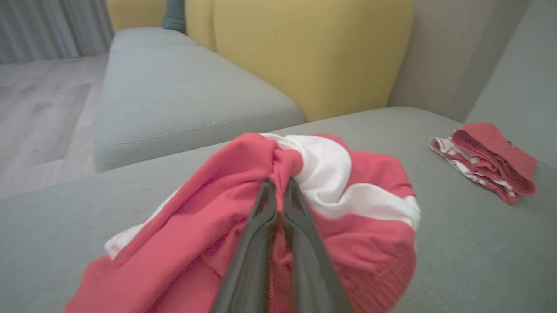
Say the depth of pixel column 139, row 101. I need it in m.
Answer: The depth is 0.566 m.
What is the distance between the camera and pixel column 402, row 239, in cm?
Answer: The camera is 8.4 cm from pixel column 402, row 239.
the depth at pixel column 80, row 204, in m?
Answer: Estimated at 0.263 m.
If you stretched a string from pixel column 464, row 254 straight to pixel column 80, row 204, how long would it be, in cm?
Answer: About 46.9 cm.
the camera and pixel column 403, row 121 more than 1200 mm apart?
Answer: No.
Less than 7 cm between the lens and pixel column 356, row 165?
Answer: No.
